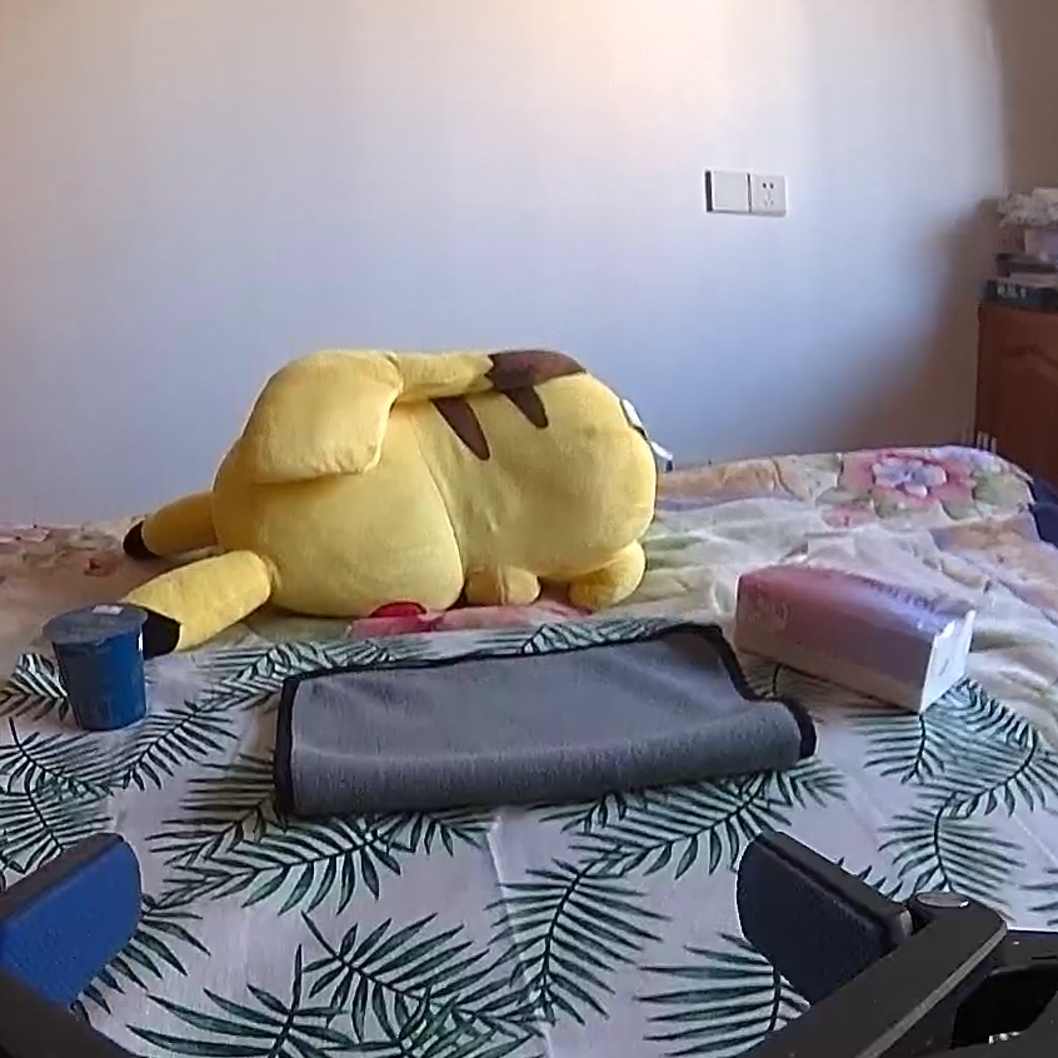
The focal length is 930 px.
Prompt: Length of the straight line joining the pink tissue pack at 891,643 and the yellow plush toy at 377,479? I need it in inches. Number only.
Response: 16.5

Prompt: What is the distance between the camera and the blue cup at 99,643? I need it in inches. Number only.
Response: 21.6

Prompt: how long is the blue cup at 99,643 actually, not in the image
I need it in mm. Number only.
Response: 81

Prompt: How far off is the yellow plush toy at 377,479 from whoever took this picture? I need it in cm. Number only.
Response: 75.4

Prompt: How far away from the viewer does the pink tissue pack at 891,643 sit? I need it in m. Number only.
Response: 0.556

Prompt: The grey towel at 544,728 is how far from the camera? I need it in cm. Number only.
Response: 54.2

